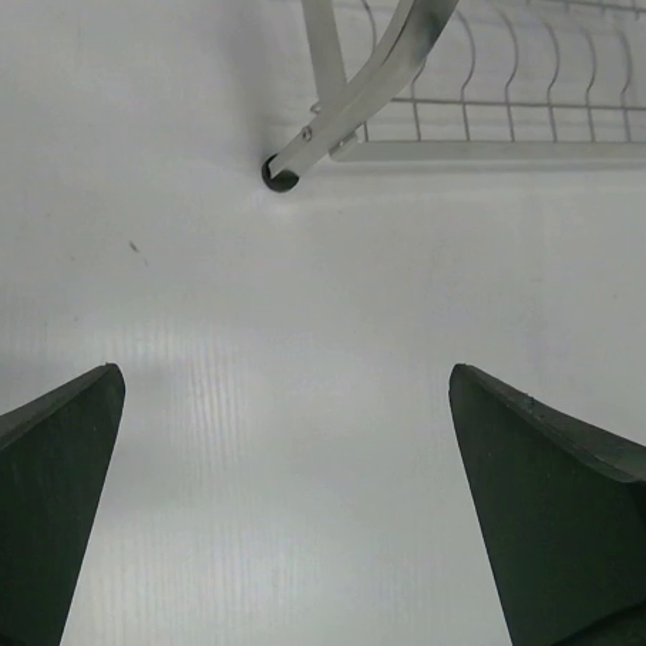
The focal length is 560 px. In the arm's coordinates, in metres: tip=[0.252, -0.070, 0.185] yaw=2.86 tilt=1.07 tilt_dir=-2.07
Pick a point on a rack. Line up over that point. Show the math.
Rack: pixel (484, 61)
Spot straight below the gripper: (173, 384)
Error right in the image ≈ 0.227 m
Error up in the image ≈ 0.245 m
Image right, in the arm's axes = (cos(yaw), sin(yaw)) = (cos(2.86), sin(2.86)) = (-0.961, 0.278)
Image up, in the arm's axes = (-sin(yaw), cos(yaw)) = (-0.278, -0.961)
Move = error right * image right + error up * image up = 0.227 * (-0.961, 0.278) + 0.245 * (-0.278, -0.961) = (-0.286, -0.172) m
New position = tip + move = (0.252, -0.070) + (-0.286, -0.172) = (-0.034, -0.242) m
Distance to move = sqrt((-0.286)^2 + (-0.172)^2) = 0.334 m
Lined up before moving (within 0.02 m)? 0.334 >= 0.02, so no
